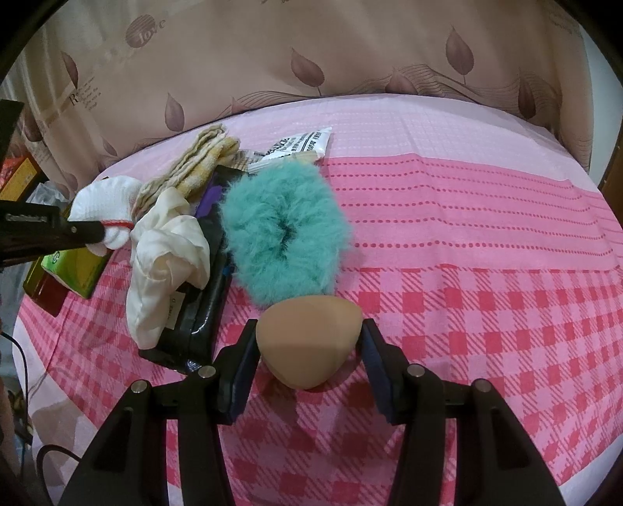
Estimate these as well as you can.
If image x increased to the left instead, would the x of the tan teardrop sponge minus the x of the black pouch be negative or positive?
A. negative
B. positive
A
Reading the image from its left edge, does the tan teardrop sponge come later than the black pouch?
A. no
B. yes
B
Imagine walking toward the camera from a point far beyond both objects along its line of sight. Which would you reach second, the white printed packet @ (300,146) or the black pouch?
A. the black pouch
B. the white printed packet
A
